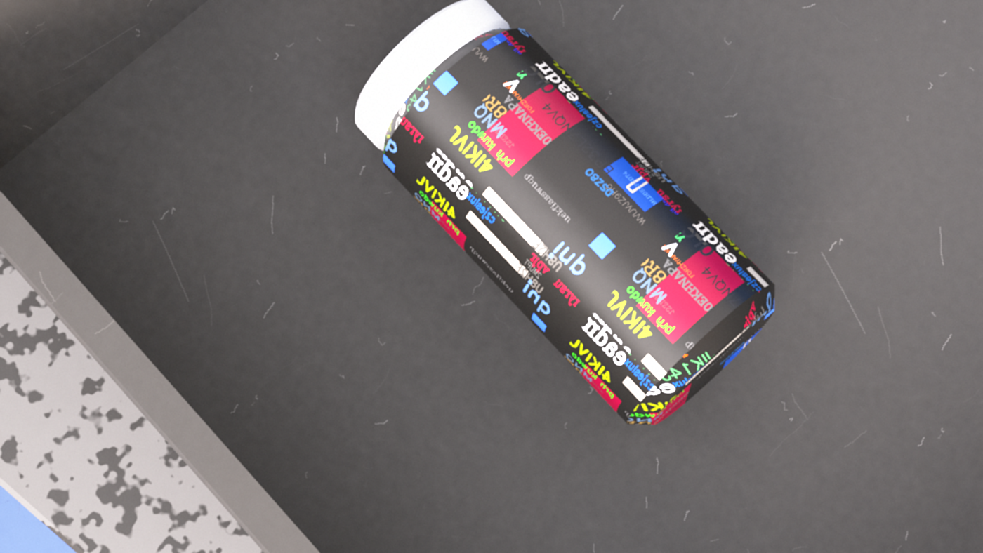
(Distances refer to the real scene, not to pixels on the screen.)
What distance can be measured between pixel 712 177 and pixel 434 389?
0.129m

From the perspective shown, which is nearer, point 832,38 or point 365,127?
point 365,127

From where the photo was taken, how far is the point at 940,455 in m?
0.720

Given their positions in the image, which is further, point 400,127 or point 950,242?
point 950,242

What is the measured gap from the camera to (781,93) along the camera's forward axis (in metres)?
0.757

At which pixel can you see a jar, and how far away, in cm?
(563, 210), 67.4 cm

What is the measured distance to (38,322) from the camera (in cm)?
73.8

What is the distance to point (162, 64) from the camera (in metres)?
0.761

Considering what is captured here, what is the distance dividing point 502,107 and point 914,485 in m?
0.198

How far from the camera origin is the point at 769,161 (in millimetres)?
750

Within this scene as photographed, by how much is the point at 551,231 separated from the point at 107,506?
0.188 meters

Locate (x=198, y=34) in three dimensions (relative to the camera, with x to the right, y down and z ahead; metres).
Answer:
(-0.110, -0.091, 0.765)

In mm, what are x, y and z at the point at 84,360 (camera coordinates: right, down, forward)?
(-147, 30, 734)

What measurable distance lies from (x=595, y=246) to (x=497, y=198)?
0.037 meters

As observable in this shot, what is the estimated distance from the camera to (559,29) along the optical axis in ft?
2.509

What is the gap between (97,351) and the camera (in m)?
0.611

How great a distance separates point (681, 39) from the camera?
0.763m
